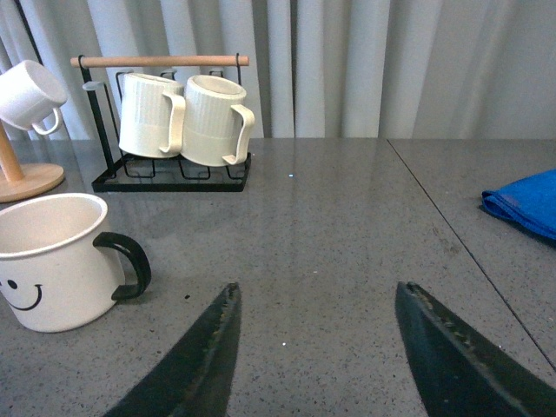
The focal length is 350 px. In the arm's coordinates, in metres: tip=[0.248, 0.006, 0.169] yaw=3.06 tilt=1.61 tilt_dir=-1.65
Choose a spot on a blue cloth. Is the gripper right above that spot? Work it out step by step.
Blue cloth: pixel (526, 204)
Going straight down, the gripper lands: below the picture
Offset right in the picture ≈ 0.278 m
Offset up in the picture ≈ 0.283 m
Picture right, in the arm's axes = (cos(yaw), sin(yaw)) = (cos(3.06), sin(3.06)) = (-0.997, 0.082)
Picture up, in the arm's axes = (-sin(yaw), cos(yaw)) = (-0.082, -0.997)
Move = offset right × picture right + offset up × picture up = 0.278 × (-0.997, 0.082) + 0.283 × (-0.082, -0.997) = (-0.300, -0.259) m
Target = tip + move = (0.248, 0.006) + (-0.300, -0.259) = (-0.052, -0.253) m
Length of the move = √((-0.300)² + (-0.259)²) = 0.396 m
Lined up (within 0.02 m)? 0.396 ≥ 0.02, so no
